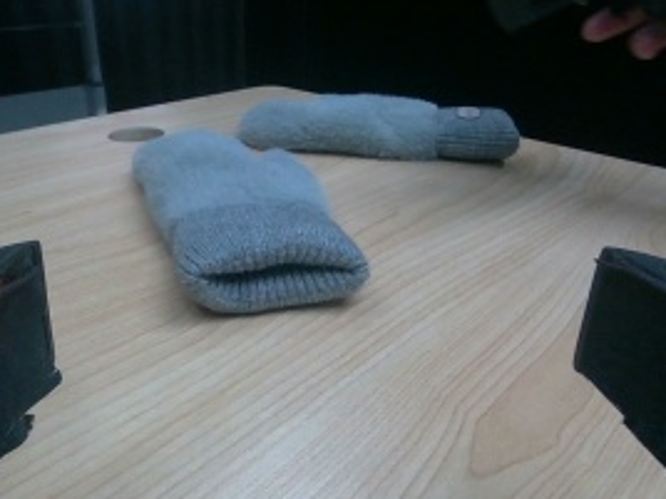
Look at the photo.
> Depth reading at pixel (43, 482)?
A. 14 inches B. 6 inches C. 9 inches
B
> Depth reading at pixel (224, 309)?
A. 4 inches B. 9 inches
B
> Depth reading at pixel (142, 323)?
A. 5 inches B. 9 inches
B
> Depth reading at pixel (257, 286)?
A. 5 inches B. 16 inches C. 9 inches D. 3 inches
C
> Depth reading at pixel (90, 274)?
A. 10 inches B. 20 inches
A
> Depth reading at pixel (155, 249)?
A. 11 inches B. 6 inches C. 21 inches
A
